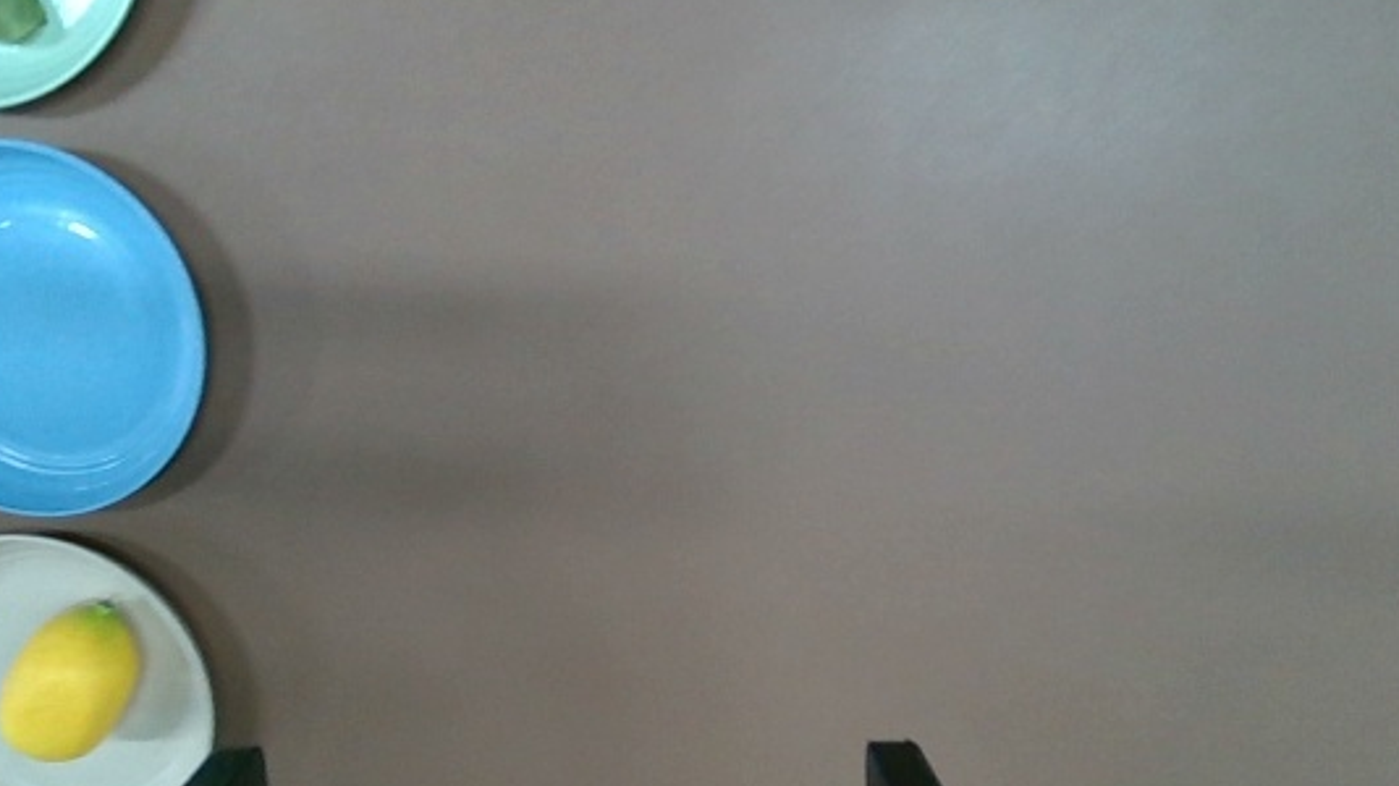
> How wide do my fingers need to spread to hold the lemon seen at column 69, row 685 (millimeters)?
59 mm.
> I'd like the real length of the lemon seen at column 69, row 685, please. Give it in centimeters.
8.5 cm.
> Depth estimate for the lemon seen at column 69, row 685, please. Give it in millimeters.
527 mm.
